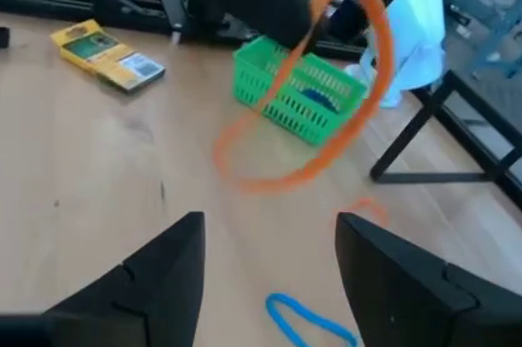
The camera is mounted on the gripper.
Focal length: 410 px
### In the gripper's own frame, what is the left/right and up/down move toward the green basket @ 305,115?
right by 7 cm; down by 6 cm

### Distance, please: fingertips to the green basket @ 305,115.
approx 37 cm

